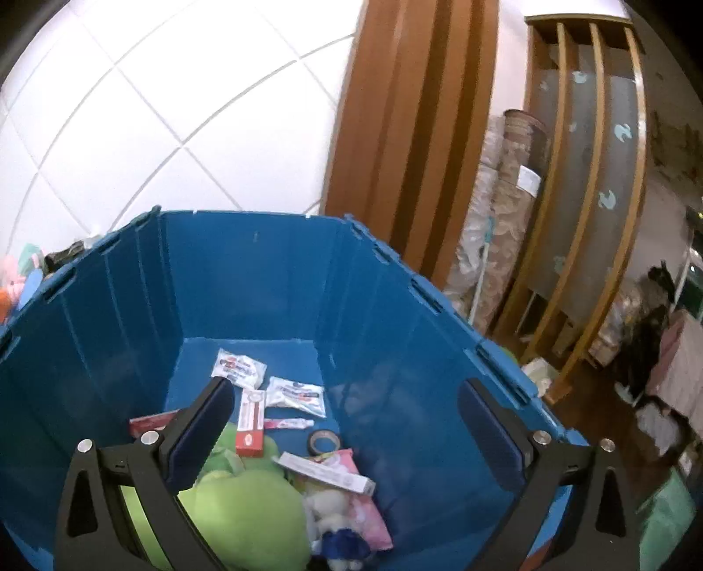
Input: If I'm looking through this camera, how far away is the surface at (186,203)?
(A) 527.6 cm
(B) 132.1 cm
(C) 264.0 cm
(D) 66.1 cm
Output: (D) 66.1 cm
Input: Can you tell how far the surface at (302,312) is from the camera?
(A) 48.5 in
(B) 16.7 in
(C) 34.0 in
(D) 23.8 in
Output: (D) 23.8 in
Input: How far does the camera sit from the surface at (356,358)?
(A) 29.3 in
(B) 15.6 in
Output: (B) 15.6 in
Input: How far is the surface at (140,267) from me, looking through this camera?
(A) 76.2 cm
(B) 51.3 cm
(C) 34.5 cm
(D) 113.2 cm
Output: (C) 34.5 cm
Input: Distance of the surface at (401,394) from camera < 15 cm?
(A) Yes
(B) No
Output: (B) No
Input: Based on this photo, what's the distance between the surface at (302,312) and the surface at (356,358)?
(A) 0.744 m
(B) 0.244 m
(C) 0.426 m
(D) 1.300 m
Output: (B) 0.244 m
